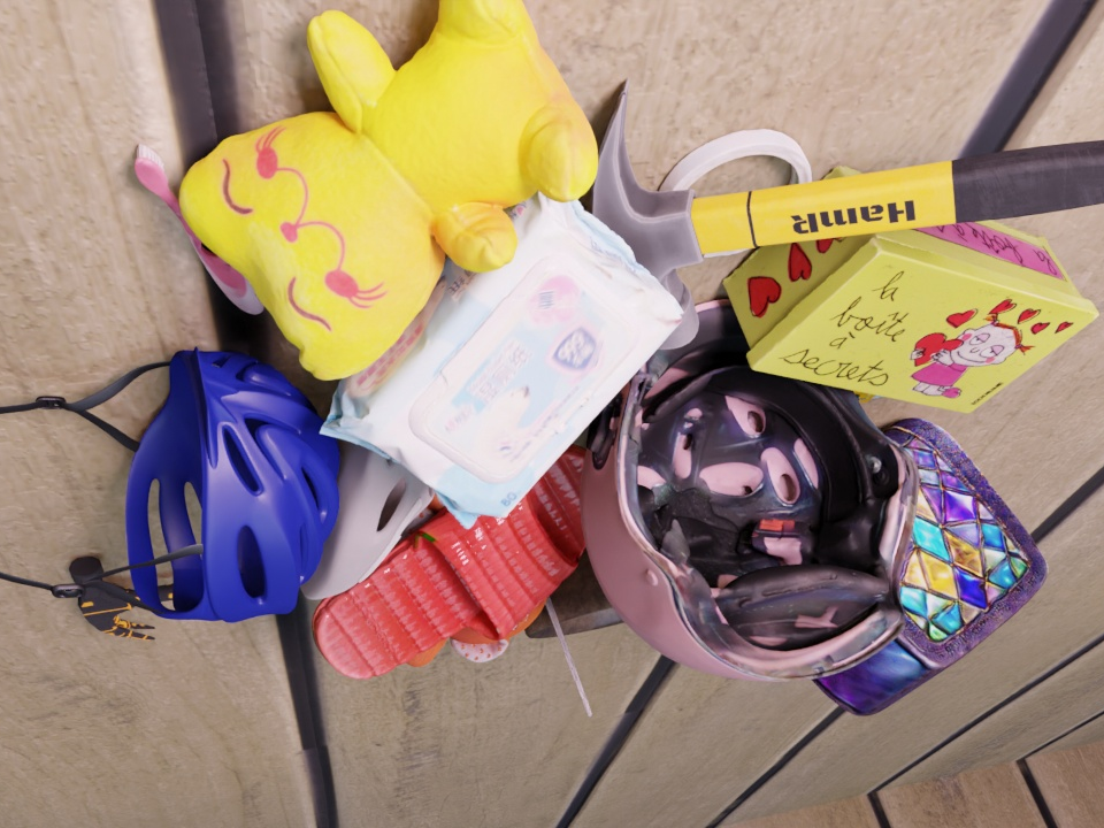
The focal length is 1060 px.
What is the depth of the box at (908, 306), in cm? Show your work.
Endpoints: (747, 341), (1093, 303)
Actual span ~ 23.1 cm
Span in pixels = sqrt((1093 - 747)**2 + (341 - 303)**2) = 348 px
Distance from the camera = focal length * actual span / span in pixels = 1060 * 23.1 / 348 = 70.4 cm
